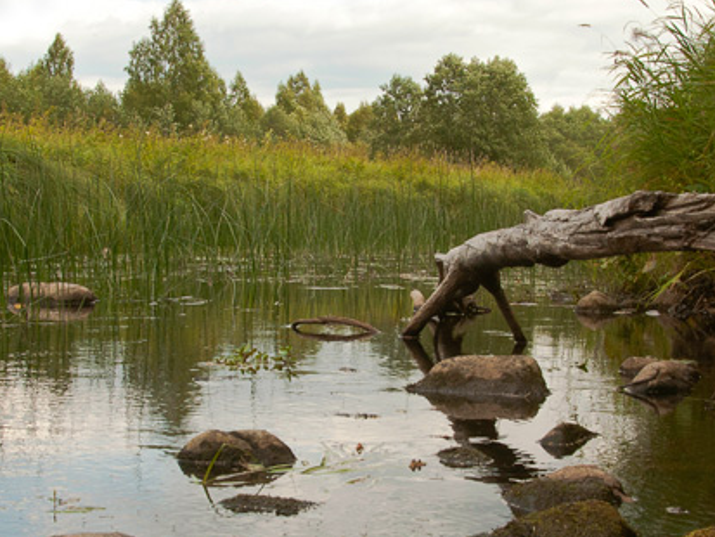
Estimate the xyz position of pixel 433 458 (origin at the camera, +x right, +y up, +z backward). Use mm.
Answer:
(332, -832, -5138)

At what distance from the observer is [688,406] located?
6.47m

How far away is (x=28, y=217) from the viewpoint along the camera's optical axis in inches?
422

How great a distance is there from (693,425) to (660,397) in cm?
81

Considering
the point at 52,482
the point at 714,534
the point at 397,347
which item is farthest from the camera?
the point at 397,347

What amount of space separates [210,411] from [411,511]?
7.09ft

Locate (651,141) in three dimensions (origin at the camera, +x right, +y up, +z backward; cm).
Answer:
(212, 92, -854)

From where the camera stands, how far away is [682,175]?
8.45 metres

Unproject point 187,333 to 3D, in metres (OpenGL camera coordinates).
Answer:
(-1.39, -0.53, -9.49)

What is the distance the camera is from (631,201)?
6584mm

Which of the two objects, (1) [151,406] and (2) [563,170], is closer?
(1) [151,406]

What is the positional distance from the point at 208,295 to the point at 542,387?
671 cm

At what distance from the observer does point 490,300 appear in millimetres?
13147

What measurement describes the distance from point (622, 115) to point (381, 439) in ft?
14.5

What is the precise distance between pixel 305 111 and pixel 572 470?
5297 centimetres

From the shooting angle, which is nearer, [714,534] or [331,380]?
[714,534]

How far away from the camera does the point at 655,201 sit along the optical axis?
6499mm

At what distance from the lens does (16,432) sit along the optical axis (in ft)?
18.1

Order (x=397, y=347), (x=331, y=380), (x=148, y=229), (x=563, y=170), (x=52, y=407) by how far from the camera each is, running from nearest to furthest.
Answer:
(x=52, y=407) < (x=331, y=380) < (x=397, y=347) < (x=148, y=229) < (x=563, y=170)

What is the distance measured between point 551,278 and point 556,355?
27.3ft

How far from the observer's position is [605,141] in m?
9.74

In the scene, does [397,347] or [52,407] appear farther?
[397,347]

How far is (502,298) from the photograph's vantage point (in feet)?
30.2
